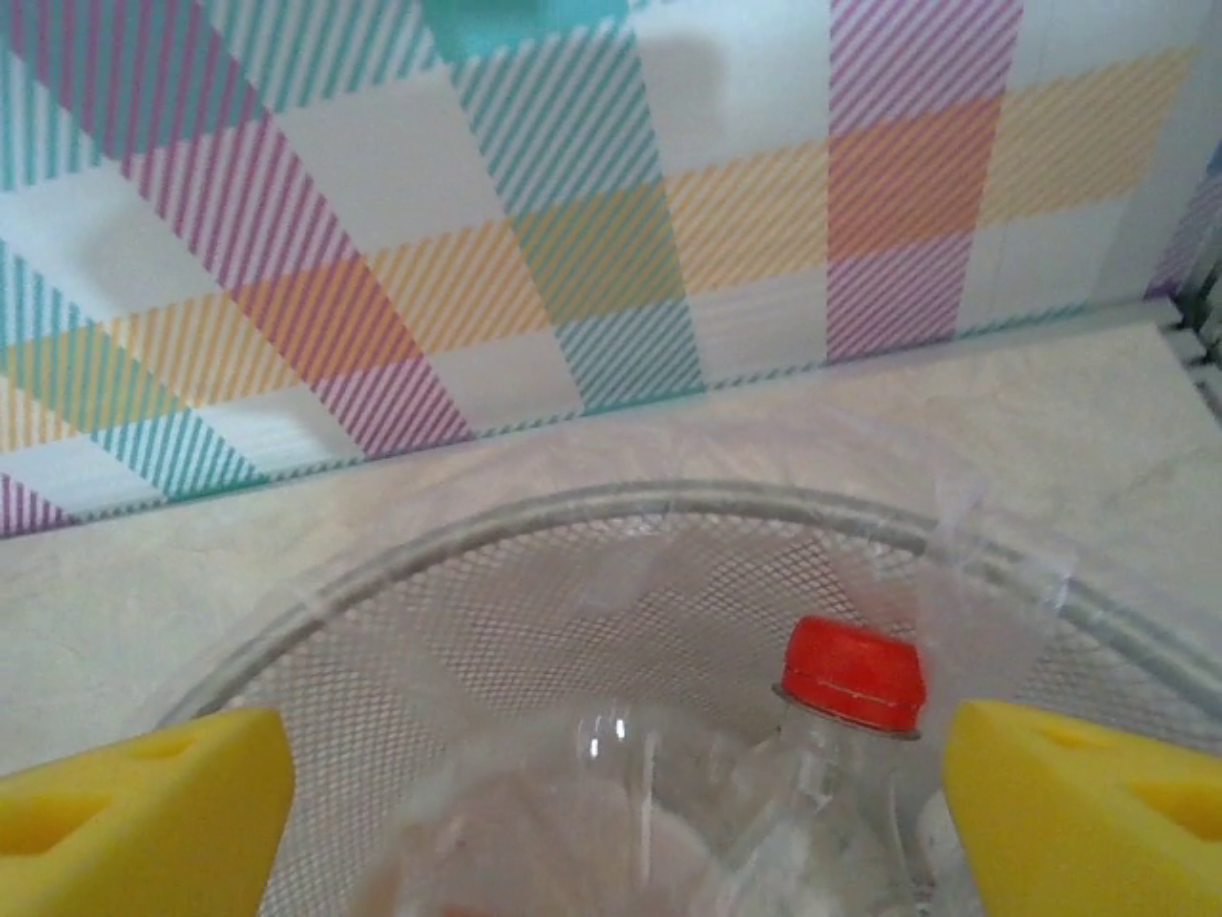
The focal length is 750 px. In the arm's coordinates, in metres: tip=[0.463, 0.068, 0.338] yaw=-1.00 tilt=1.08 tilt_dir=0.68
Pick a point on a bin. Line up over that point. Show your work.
Bin: at (575, 512)
Where the gripper would land: below the picture
Offset right in the picture ~ -0.017 m
Offset up in the picture ~ 0.062 m
Picture right, in the arm's axes = (cos(yaw), sin(yaw)) = (cos(-1.00), sin(-1.00)) = (0.540, -0.841)
Picture up, in the arm's axes = (-sin(yaw), cos(yaw)) = (0.841, 0.540)
Move = offset right * picture right + offset up * picture up = -0.017 * (0.540, -0.841) + 0.062 * (0.841, 0.540) = (0.043, 0.048) m
Goal = tip + move = (0.463, 0.068) + (0.043, 0.048) = (0.506, 0.116) m
Length of the move = sqrt(0.043**2 + 0.048**2) = 0.064 m
Lined up before the move (within 0.02 m)? 0.064 >= 0.02, so no
